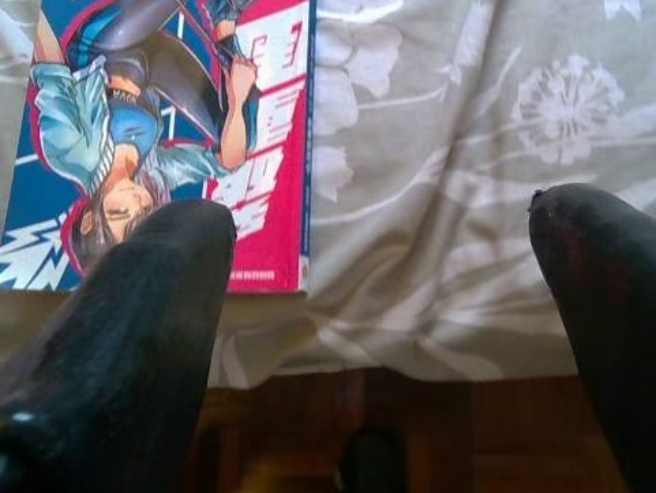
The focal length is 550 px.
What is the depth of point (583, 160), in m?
0.293
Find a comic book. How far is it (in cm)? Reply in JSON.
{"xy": [171, 81], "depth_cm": 30.2}
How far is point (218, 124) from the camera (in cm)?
29.6
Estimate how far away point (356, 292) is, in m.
0.299
